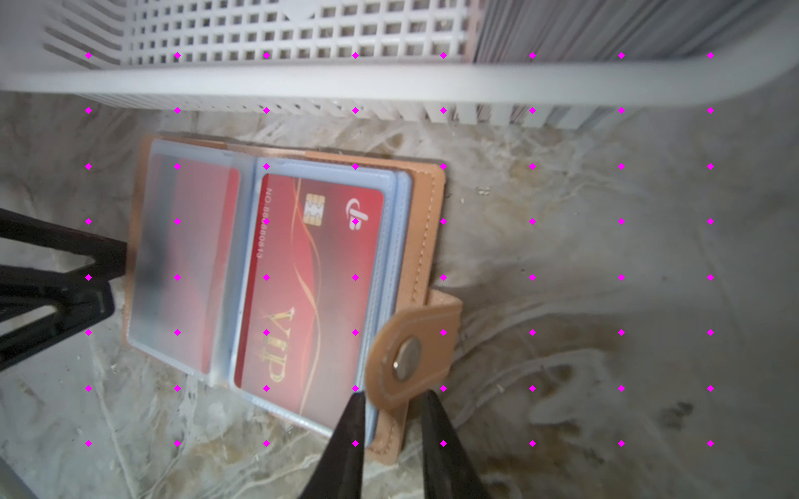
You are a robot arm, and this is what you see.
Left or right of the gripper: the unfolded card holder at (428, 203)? right
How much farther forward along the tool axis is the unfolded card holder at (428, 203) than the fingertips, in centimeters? 3.1 centimetres
